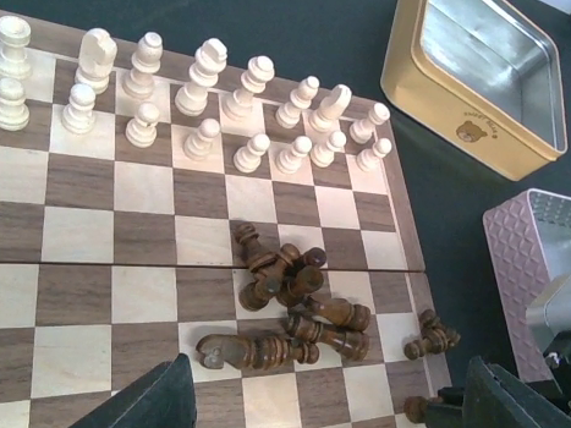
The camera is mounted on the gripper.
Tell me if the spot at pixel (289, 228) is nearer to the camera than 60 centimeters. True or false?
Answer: True.
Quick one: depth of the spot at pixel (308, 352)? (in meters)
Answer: 0.251 meters.
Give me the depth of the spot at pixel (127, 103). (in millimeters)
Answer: 281 millimeters.
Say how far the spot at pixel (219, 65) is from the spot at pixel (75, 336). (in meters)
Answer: 0.154 meters.
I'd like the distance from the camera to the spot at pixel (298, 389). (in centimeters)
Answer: 25.4 centimeters.
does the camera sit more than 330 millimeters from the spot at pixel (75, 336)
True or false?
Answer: False.
